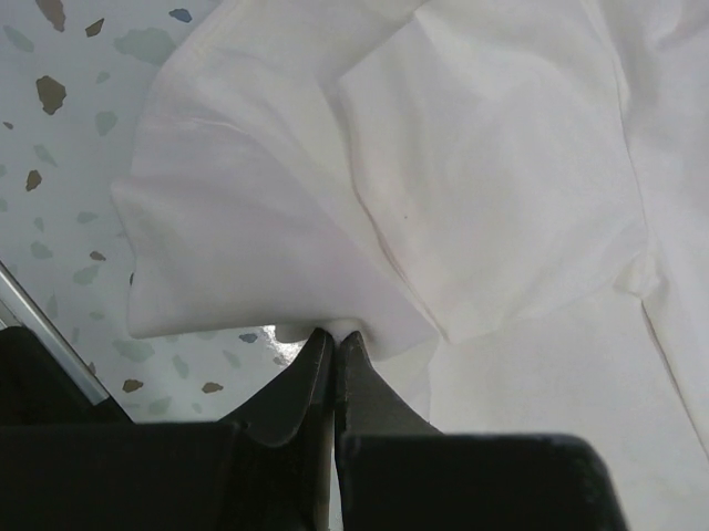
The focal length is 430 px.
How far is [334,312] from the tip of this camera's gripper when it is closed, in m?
0.025

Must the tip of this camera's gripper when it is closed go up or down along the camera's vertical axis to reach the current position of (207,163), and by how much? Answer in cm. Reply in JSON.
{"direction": "up", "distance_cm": 8.0}

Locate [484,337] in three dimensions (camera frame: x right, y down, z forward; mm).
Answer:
(83, 47, 292)

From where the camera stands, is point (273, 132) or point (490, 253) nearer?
point (273, 132)

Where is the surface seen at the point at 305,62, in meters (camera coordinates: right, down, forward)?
(-0.033, -0.120, 0.249)

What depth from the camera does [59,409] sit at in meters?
0.257

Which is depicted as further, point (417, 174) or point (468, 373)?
point (468, 373)

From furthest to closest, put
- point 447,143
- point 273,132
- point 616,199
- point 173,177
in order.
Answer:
point 616,199 > point 447,143 > point 273,132 > point 173,177

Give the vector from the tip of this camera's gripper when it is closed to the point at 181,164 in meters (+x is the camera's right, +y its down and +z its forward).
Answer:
(-0.086, -0.079, 0.076)

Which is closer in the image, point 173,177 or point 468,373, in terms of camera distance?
point 173,177

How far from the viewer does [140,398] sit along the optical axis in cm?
27.0

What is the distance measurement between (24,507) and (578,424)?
1.152 ft

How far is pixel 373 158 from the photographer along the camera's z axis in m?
0.263

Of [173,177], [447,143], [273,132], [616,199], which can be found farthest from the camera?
[616,199]

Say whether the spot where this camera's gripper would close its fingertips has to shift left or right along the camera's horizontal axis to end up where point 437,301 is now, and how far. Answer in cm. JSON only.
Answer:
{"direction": "right", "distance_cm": 5.8}

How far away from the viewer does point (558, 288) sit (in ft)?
0.962

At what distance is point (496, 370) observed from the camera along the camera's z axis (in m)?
0.298

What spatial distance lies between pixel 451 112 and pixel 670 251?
186 millimetres

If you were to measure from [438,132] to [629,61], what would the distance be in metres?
0.133

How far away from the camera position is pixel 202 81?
0.773 ft

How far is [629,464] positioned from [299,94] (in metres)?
0.355

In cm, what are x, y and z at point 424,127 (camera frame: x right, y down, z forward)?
(3.9, -8.7, 26.4)

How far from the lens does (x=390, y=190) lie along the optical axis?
0.268 metres

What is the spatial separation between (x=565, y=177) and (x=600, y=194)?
0.094 ft

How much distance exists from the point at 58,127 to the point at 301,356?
0.725 ft

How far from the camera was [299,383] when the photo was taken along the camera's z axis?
9.6cm

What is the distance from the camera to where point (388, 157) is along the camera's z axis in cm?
26.4
